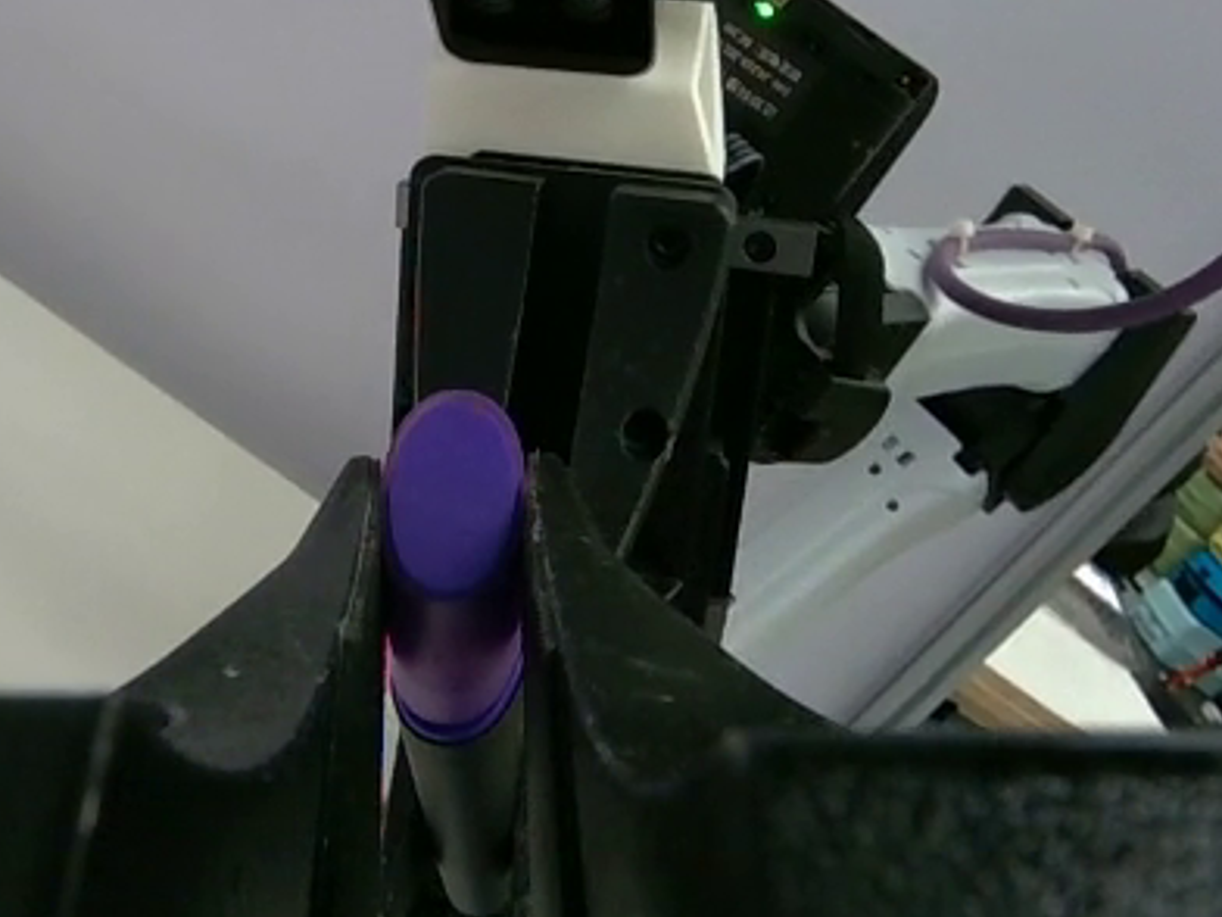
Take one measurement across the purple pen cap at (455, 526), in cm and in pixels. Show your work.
Real size ~ 4.1 cm
Endpoints: (455, 391), (455, 740)
Apparent size = 740 - 391 = 349 px
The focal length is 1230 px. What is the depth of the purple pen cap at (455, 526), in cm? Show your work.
Depth = focal length * real size / apparent size = 1230 * 4.1 / 349 = 14.4 cm
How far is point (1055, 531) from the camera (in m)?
0.792
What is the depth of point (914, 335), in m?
0.382
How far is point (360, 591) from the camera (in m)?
0.104
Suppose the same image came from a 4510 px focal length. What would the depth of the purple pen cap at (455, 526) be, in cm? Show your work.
Depth = focal length * real size / apparent size = 4510 * 4.1 / 349 = 53.0 cm
